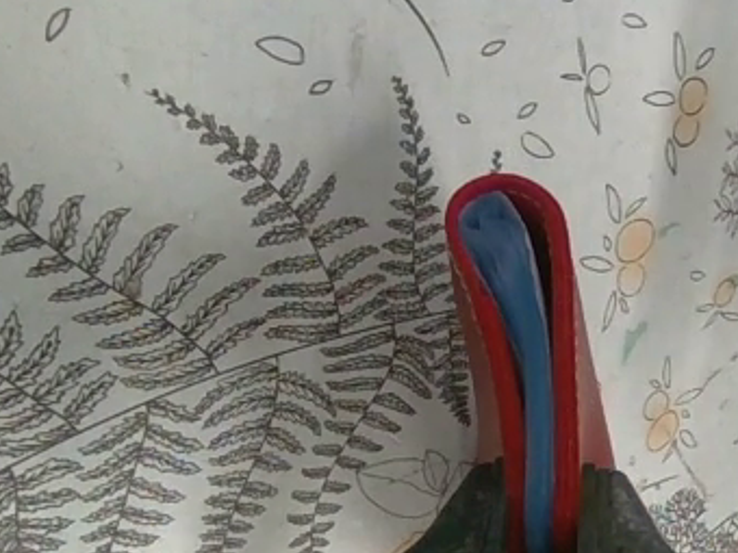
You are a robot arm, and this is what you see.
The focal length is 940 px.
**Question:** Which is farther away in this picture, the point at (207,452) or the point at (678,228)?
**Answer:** The point at (678,228).

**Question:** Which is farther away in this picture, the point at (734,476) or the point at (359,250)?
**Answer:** The point at (734,476).

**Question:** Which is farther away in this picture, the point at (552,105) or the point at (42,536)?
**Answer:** The point at (552,105).

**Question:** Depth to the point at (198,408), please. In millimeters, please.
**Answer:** 175 millimeters.

